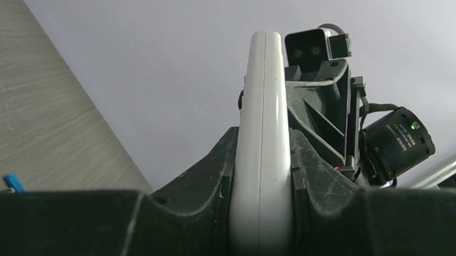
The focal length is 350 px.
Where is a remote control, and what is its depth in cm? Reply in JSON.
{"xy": [264, 83], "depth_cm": 13.7}
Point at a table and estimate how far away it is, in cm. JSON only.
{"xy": [6, 83], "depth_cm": 53.6}
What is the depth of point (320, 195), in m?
0.078
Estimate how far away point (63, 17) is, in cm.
76.6
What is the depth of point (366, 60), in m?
0.863
